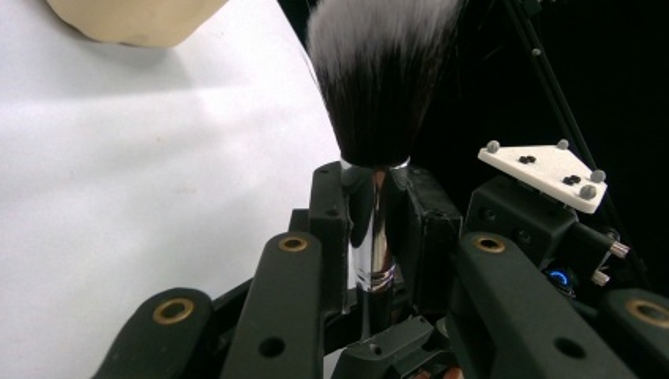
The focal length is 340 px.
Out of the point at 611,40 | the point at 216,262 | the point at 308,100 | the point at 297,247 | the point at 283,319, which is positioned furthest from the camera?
the point at 611,40

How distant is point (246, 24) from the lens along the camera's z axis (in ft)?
1.136

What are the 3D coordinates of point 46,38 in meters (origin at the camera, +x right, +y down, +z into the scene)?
(-0.142, -0.074, 0.167)

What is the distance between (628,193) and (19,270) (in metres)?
1.361

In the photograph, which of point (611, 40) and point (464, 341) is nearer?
point (464, 341)

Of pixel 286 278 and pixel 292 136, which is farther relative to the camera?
pixel 292 136

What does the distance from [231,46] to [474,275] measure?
11.99 inches

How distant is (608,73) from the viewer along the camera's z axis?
3.248 ft

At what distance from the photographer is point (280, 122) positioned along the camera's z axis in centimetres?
32.4

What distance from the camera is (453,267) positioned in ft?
0.252

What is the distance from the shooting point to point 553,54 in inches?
40.86

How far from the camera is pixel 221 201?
0.222m

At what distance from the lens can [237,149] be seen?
256 millimetres

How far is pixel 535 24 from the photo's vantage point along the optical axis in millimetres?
1036

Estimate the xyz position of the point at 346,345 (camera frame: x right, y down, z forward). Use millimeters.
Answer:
(4, 60, 132)

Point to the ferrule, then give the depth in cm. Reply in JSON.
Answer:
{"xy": [371, 237], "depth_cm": 9.6}

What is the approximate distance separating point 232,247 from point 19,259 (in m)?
0.104
